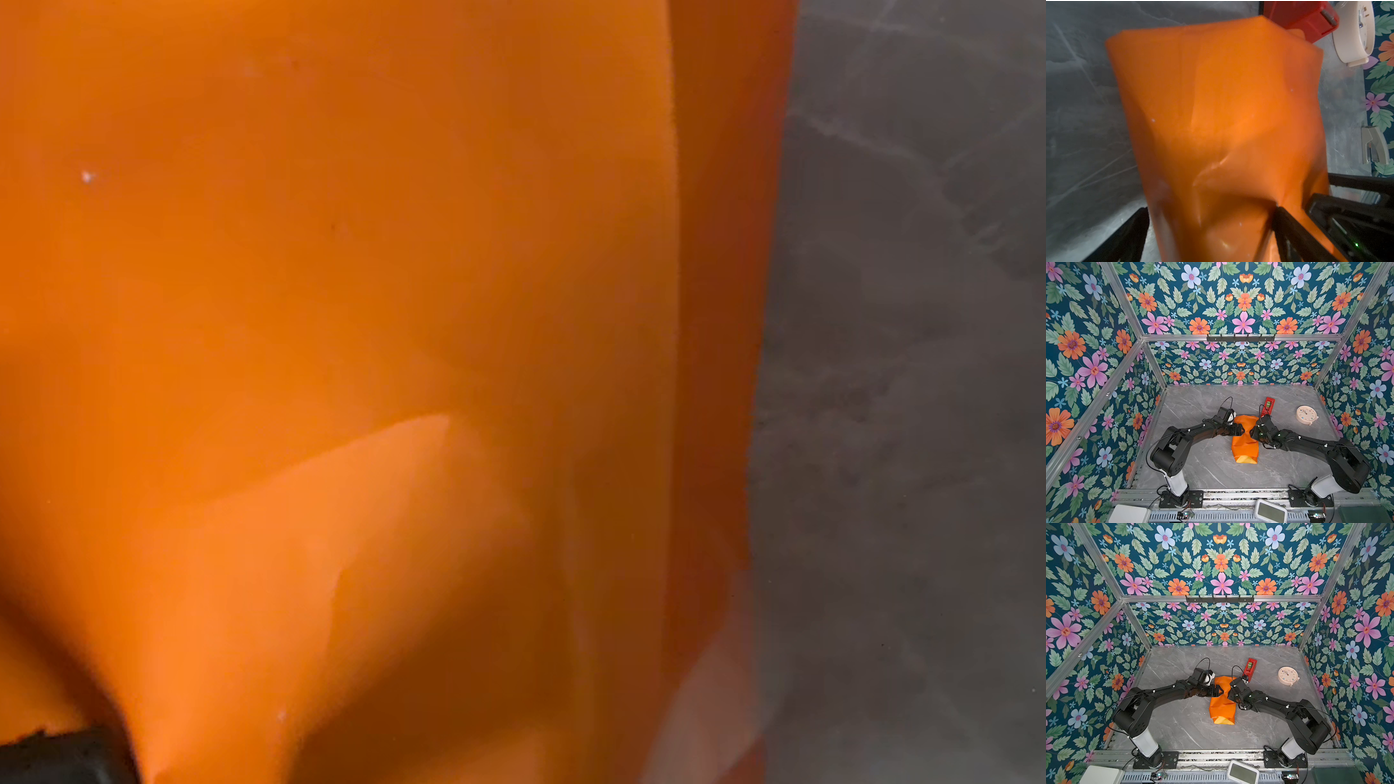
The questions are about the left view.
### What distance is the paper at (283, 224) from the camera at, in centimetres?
It's roughly 9.3 centimetres from the lens.

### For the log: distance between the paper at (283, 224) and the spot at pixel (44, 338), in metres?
About 0.042 metres, straight-line.

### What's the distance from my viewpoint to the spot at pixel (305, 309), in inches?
It's about 3.6 inches away.

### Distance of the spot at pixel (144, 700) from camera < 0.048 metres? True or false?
false

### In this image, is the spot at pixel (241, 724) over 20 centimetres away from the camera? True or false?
false

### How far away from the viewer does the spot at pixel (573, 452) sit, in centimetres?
About 8.4 centimetres.

